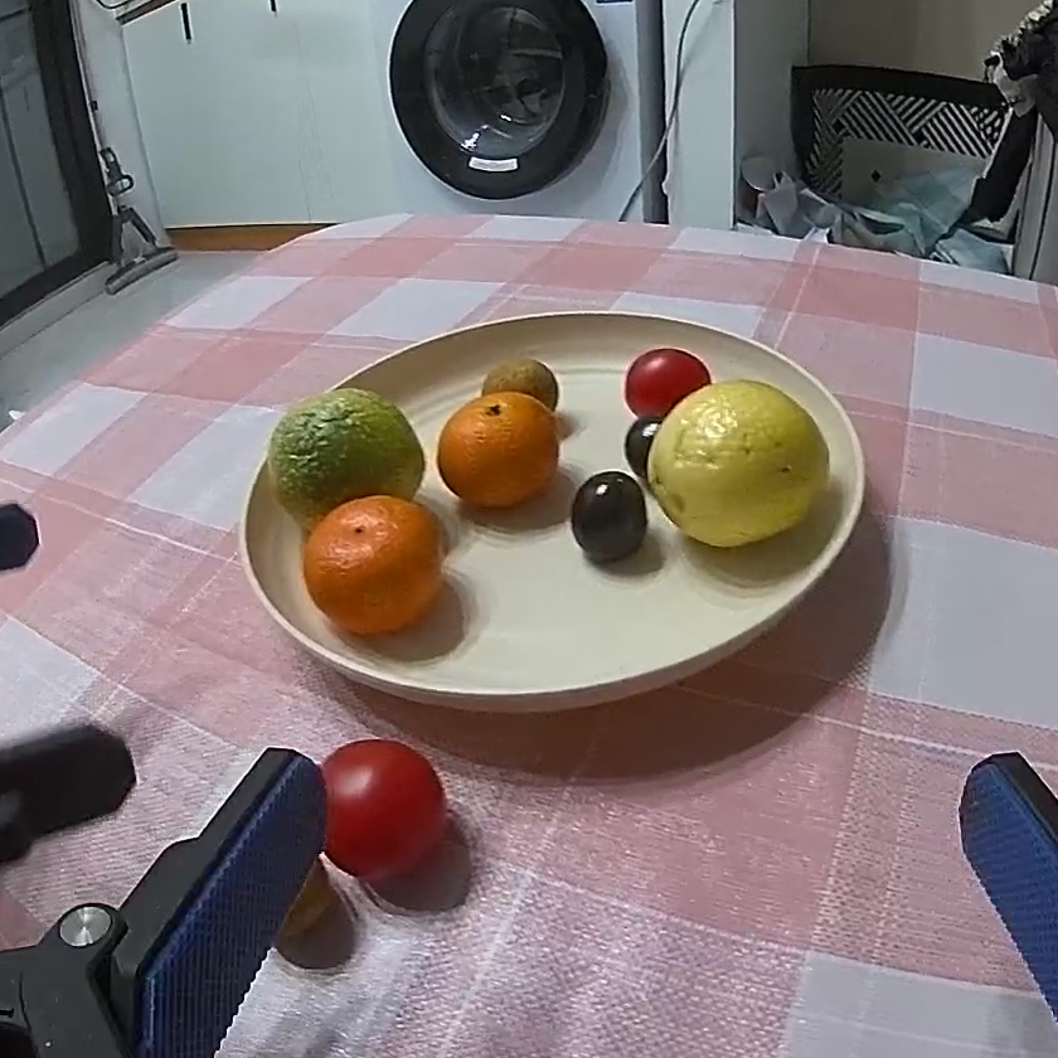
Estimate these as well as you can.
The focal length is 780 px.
In the comparison between the washing machine and the yellow fruit, the closer to the camera is the yellow fruit.
Edge to edge, the yellow fruit spans 4.9 cm.
Measured from the camera, the cream plate is 21.5 cm away.
The segment joining the loose red tomato near x=382, y=809 and the cream plate near x=693, y=602 has a length of 10.4 cm.
